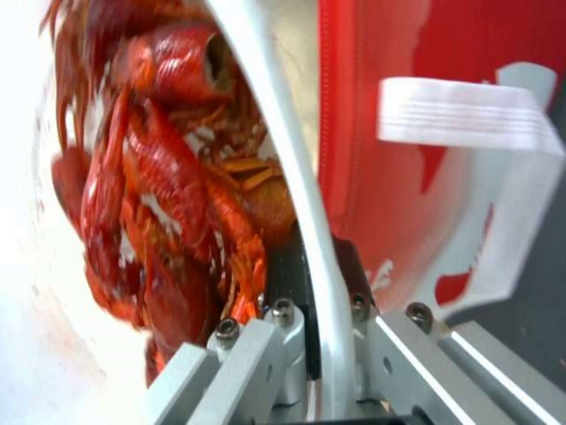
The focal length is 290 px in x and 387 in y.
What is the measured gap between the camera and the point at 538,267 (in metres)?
0.308

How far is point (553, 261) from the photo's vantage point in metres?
0.300

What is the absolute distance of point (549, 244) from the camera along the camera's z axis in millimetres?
300
